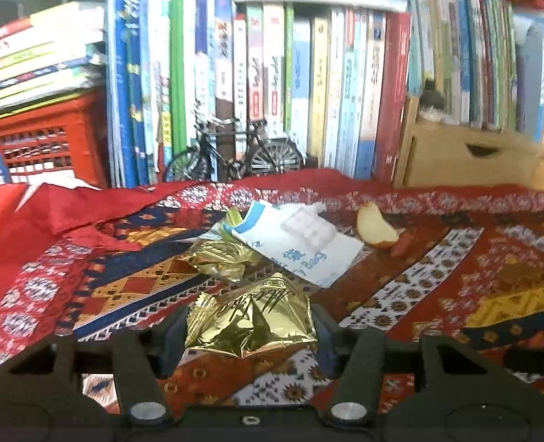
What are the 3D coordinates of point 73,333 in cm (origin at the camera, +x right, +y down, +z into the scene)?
(-15.2, 8.6, 22.1)

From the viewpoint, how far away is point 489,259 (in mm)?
319

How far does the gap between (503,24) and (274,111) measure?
0.395 metres

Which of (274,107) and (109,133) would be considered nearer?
(109,133)

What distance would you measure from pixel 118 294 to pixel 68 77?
0.769 ft

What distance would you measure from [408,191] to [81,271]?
38.8 centimetres

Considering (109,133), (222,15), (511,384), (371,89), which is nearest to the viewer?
(511,384)

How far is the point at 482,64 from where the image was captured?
1.344 feet

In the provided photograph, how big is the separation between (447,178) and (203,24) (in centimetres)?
36.6

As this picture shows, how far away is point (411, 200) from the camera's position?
1.340 ft

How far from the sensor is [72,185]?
35.4cm

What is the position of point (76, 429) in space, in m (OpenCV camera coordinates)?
(-0.034, 0.037, 0.046)

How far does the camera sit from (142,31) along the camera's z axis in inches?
12.05

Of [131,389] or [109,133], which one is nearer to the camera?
[131,389]

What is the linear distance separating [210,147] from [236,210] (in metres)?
0.109

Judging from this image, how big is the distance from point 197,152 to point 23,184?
225 millimetres

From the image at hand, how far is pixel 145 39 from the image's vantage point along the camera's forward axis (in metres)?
0.312

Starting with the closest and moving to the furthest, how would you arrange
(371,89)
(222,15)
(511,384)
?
(511,384) < (222,15) < (371,89)

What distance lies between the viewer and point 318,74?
1.311 feet

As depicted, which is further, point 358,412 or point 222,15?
point 222,15

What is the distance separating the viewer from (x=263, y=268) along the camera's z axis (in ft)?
0.911

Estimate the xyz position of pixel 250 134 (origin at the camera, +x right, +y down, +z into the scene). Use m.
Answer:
(-0.026, -0.106, 0.409)

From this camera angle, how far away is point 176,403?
185 millimetres
